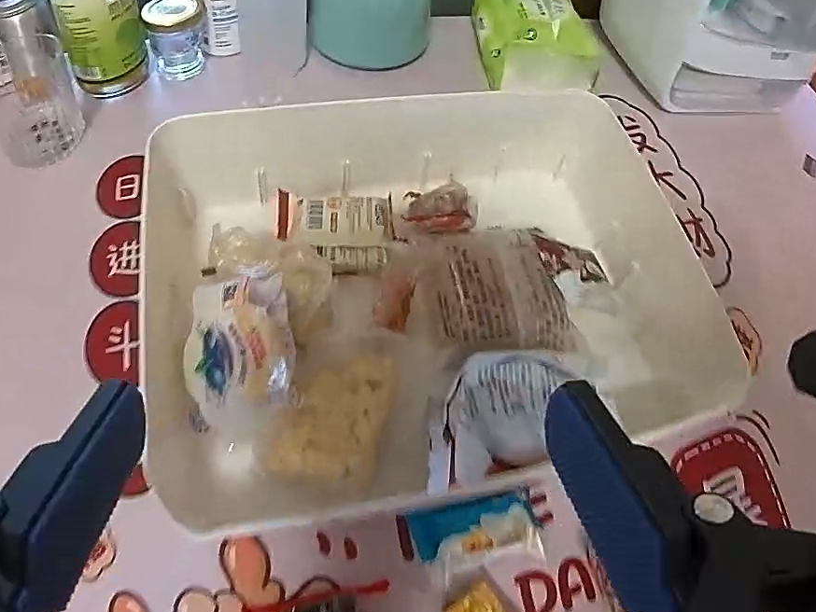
Question: If the photo were flipped vertically, which side would the white tray near (546, 160) be on, left or right? Answer in JSON.
Answer: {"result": "right"}

Question: If one arm comes in from the left edge of the photo and another from the right, which arm is nearer to the white tray near (546, 160), right or left? Answer in JSON.
Answer: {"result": "right"}

